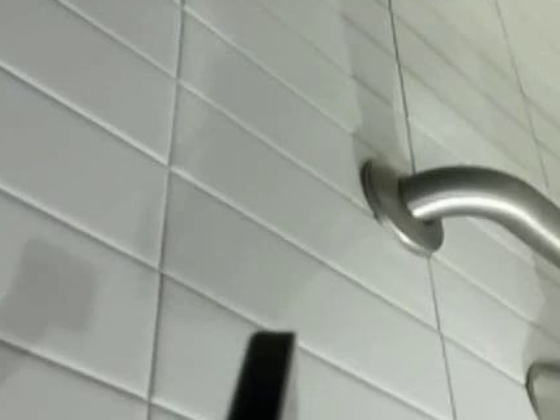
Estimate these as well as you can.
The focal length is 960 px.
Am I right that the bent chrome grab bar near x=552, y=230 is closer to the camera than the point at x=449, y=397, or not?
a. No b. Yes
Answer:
a.
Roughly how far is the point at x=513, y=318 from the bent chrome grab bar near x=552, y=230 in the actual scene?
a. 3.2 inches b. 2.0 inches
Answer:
a.
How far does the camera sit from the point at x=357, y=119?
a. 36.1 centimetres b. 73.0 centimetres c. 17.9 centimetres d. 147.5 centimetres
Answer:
b.
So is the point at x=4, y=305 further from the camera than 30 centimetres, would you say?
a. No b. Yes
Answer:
b.
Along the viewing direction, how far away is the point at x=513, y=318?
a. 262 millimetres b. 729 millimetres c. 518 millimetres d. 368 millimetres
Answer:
b.
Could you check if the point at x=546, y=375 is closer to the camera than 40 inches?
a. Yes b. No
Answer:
a.
